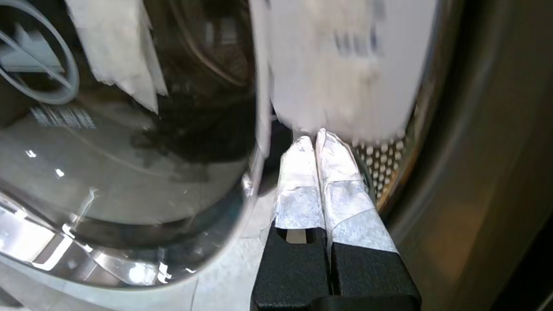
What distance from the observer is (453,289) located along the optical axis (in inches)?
8.73

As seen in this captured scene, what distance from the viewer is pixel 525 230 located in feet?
0.588

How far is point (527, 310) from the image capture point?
195mm

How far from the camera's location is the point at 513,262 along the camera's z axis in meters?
0.194

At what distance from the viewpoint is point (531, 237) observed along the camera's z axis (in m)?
0.180
